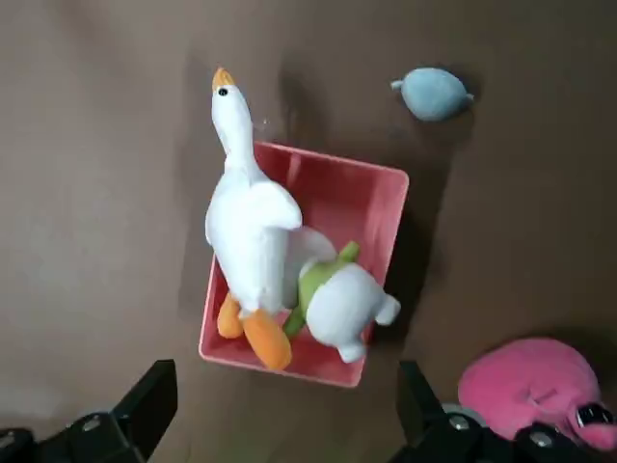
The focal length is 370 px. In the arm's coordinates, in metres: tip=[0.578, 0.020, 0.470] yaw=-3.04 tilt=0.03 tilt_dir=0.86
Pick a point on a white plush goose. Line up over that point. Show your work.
White plush goose: pixel (252, 216)
Where the gripper would land: (311, 231)
Error right in the picture ≈ -0.066 m
Error up in the picture ≈ 0.035 m
Picture right, in the arm's axes = (cos(yaw), sin(yaw)) = (cos(-3.04), sin(-3.04)) = (-0.995, -0.101)
Picture up, in the arm's axes = (-sin(yaw), cos(yaw)) = (0.101, -0.995)
Move = error right · picture right + error up · picture up = -0.066 · (-0.995, -0.101) + 0.035 · (0.101, -0.995) = (0.069, -0.028) m
New position = tip + move = (0.578, 0.020) + (0.069, -0.028) = (0.647, -0.008) m
Length of the move = √(0.069² + (-0.028)²) = 0.074 m
Already lined up (within 0.02 m)? 0.074 ≥ 0.02, so no
